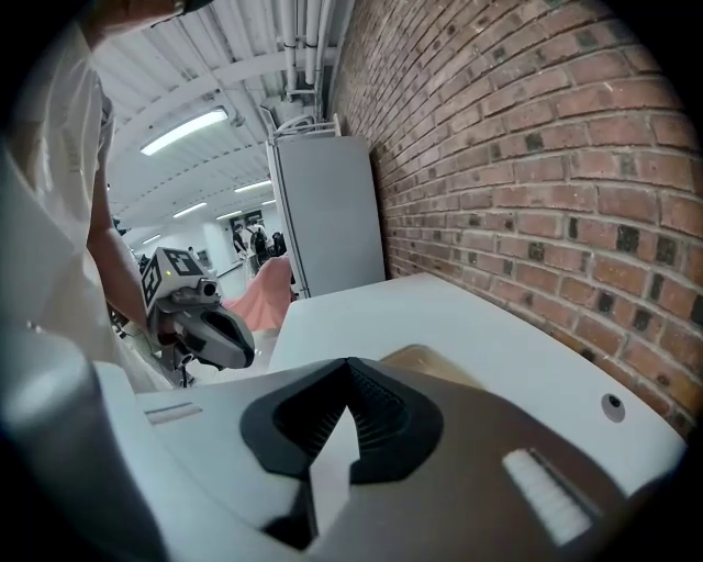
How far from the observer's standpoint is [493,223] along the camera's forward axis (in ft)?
1.133

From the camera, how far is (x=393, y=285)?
0.635 meters

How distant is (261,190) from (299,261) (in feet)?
13.770

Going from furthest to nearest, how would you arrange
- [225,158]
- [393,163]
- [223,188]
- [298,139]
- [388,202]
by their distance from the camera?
[223,188] → [225,158] → [298,139] → [388,202] → [393,163]

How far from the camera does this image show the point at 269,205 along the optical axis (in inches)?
161.88

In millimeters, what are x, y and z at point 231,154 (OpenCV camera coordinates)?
(-2317, -2390, 2334)

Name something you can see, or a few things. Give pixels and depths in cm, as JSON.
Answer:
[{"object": "shallow tan dish", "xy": [423, 361], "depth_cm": 24.5}]

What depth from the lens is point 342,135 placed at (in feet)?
4.249

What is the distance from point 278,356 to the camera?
0.363m

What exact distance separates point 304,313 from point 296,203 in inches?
23.38

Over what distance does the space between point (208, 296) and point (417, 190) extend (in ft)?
2.484

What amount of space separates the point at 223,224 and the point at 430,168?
221.84 inches

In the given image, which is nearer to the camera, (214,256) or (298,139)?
(298,139)

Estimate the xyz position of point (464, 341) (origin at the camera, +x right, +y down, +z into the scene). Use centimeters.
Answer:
(24.3, 13.9, 30.4)

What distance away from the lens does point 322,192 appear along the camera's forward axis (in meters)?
0.834

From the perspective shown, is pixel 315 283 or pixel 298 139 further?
pixel 298 139

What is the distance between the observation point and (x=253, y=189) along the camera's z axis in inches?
147.38

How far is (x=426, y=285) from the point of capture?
0.585 meters
